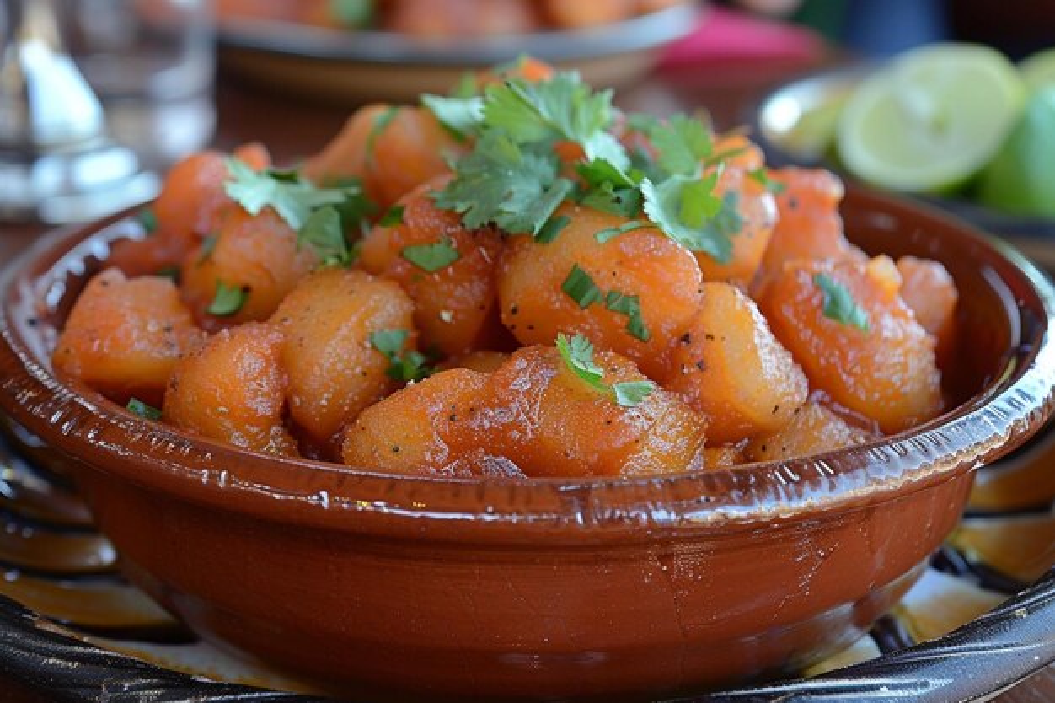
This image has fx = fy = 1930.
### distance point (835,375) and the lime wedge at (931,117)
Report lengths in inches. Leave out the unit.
10.3

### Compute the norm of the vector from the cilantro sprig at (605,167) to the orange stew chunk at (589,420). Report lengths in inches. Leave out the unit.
1.7

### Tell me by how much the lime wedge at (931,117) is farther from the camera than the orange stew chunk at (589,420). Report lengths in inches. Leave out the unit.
10.6

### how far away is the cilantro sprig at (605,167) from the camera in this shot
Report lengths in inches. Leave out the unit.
11.1

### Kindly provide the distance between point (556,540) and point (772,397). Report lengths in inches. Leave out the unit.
1.8

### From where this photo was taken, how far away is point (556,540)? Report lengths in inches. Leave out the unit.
9.6

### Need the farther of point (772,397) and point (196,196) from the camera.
point (196,196)

